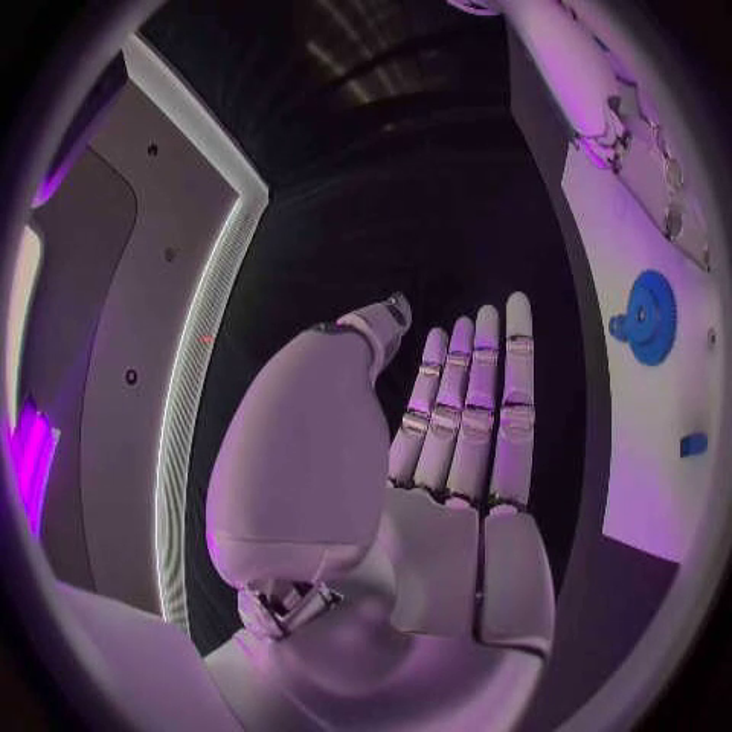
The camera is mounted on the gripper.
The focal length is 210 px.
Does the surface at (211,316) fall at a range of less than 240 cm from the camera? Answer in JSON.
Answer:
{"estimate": true}
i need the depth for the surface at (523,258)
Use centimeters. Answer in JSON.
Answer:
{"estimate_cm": 49.3}
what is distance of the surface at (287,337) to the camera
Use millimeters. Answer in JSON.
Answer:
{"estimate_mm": 858}
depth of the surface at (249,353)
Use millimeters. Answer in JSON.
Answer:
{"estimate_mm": 982}
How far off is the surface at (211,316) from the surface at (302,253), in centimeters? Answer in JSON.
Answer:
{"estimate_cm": 88.6}
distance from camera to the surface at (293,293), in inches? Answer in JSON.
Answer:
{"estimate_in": 36.2}
